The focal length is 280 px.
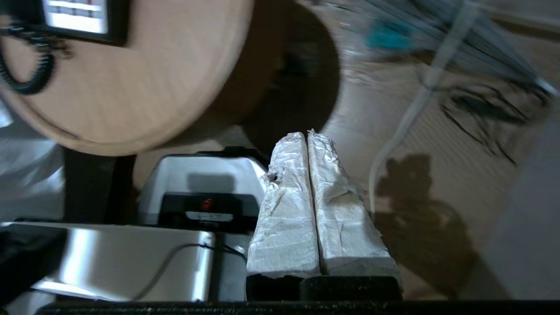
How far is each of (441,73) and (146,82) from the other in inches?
29.06

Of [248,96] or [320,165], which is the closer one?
[320,165]

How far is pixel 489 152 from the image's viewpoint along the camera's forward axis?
0.76 meters

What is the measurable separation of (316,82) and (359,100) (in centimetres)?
13.8

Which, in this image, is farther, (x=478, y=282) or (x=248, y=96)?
(x=478, y=282)

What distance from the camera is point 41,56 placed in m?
0.36

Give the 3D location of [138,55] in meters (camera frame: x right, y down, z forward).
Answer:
(-0.169, -0.119, 0.333)

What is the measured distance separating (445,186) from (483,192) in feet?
0.32

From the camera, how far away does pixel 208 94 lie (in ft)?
1.02

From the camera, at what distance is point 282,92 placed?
2.904ft

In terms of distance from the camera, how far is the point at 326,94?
0.85m

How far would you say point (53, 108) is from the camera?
38.2 cm

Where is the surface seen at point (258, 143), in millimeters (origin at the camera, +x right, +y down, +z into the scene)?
(-76, -43, 945)

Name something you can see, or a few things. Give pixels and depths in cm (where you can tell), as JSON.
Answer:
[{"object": "table", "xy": [144, 83], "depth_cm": 33.6}, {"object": "coiled cord", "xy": [42, 76]}]

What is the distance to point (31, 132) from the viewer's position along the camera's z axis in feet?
2.11

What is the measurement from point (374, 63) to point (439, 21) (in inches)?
9.00

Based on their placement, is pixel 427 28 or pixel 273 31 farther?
pixel 427 28

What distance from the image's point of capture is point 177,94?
32.4 centimetres
